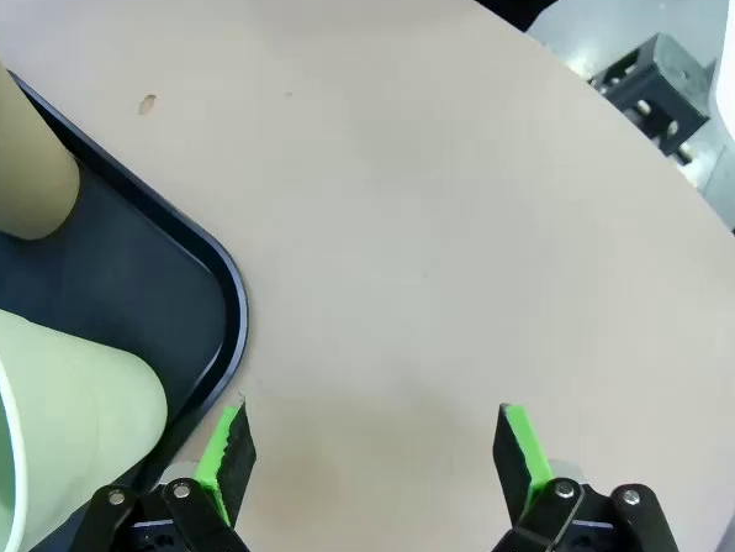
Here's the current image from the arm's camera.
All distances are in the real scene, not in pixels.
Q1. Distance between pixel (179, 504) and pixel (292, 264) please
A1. The distance from pixel (179, 504) to pixel (292, 264) is 7.2 inches.

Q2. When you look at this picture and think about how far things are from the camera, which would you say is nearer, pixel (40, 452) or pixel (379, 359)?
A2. Checking pixel (40, 452) against pixel (379, 359), the one with less depth is pixel (40, 452).

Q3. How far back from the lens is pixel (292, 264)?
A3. The distance between the lens and pixel (292, 264) is 10.1 inches.

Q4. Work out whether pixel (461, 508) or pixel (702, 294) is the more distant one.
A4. Seen from the camera, of pixel (461, 508) and pixel (702, 294) the further one is pixel (702, 294).

